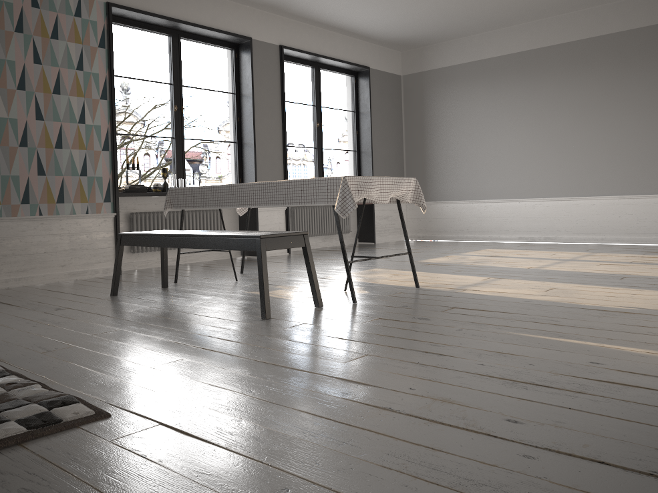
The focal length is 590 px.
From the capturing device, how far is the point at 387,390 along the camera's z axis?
6.46 ft

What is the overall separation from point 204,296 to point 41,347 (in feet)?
4.80

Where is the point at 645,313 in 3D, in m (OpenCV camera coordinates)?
(1.63, 0.34, 3.06)

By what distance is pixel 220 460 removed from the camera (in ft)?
4.85

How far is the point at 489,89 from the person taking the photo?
833cm

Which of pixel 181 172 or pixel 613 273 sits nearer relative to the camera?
pixel 613 273

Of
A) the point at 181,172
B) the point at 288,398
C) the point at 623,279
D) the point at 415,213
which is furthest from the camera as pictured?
the point at 415,213

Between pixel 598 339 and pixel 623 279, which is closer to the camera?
pixel 598 339

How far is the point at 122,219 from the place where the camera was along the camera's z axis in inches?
239

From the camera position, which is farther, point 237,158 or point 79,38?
point 237,158

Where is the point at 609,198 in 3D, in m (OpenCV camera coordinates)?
(3.52, -0.60, 7.39)

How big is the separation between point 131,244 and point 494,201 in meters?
5.69

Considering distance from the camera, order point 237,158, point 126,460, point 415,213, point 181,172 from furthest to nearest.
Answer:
1. point 415,213
2. point 237,158
3. point 181,172
4. point 126,460

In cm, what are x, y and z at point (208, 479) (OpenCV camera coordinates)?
(-27, 53, 138)

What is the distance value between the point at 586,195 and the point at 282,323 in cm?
580

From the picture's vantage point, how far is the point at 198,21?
6330 mm

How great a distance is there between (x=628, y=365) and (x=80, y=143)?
4.88 meters

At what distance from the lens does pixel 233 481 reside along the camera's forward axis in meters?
1.36

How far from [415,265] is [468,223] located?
3.30m

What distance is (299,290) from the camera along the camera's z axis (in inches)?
168

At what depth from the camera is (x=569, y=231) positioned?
776 cm

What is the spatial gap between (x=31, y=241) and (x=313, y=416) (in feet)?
13.9

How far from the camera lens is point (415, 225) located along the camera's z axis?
933 centimetres
